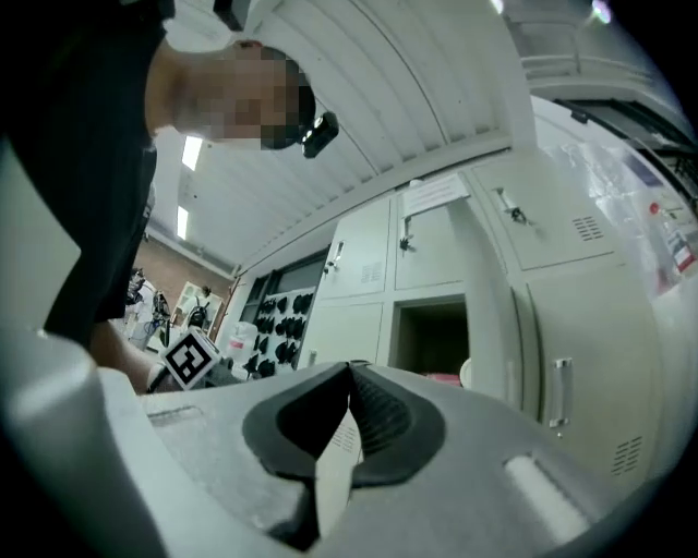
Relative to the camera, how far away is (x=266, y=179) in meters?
1.721

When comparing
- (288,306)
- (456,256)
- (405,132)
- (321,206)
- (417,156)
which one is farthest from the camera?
(288,306)

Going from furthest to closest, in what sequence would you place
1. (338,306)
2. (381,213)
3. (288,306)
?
(288,306) → (381,213) → (338,306)

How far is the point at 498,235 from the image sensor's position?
29.6 cm

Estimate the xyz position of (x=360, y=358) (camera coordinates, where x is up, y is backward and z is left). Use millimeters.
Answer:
(-192, -381, -25)

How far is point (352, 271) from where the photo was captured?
555mm

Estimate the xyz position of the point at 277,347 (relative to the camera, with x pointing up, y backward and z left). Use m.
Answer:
(-0.846, -1.883, 0.910)

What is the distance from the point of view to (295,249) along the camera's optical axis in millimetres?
2515

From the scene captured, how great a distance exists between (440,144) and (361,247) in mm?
1441

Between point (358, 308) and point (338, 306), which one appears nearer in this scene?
point (358, 308)

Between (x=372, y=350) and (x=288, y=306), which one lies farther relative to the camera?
(x=288, y=306)

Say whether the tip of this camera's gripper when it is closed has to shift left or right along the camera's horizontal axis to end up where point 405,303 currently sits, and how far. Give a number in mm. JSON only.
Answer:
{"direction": "right", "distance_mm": 143}

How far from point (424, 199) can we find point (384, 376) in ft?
1.889

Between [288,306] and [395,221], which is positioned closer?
[395,221]

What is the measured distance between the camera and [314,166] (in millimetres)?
1538

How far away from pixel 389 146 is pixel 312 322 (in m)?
1.618

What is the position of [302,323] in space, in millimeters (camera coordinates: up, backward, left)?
(-512, -1868, 561)

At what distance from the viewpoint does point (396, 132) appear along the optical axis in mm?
1119

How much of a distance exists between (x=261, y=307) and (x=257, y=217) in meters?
1.692

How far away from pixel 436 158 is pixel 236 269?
502.7cm

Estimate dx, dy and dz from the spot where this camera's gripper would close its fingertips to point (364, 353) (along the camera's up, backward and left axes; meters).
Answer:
(-0.127, -0.274, -0.043)

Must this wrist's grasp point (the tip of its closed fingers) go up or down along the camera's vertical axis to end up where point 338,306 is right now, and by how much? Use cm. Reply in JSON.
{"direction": "down", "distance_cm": 3.3}

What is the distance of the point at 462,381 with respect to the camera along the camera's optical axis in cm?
30.3

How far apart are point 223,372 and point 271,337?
7.878ft

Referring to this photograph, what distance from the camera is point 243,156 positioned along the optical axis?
1.438m

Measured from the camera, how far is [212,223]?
2.595 meters

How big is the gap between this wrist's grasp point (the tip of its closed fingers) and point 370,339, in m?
0.307
